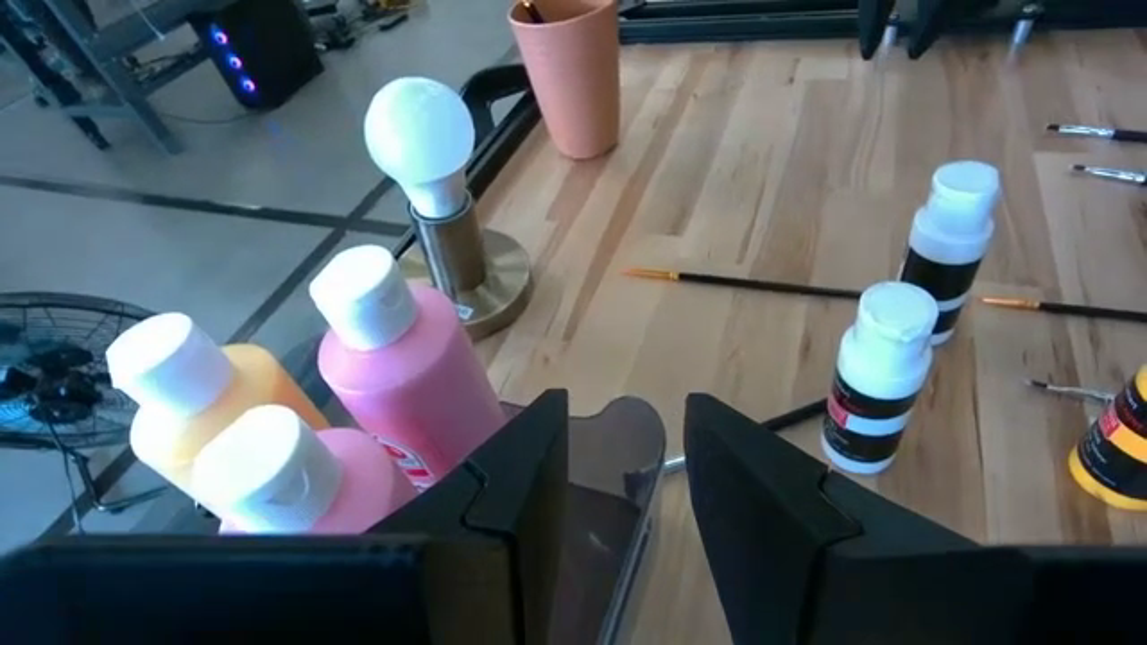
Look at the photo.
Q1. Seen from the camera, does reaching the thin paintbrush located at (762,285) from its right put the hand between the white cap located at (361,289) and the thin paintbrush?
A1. no

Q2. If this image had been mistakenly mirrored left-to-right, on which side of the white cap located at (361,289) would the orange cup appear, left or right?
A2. left

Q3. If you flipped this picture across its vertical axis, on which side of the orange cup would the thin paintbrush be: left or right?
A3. left

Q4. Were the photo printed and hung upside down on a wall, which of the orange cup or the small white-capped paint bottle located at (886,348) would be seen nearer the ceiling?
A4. the small white-capped paint bottle

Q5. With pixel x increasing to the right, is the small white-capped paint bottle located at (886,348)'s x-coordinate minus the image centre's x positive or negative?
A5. positive

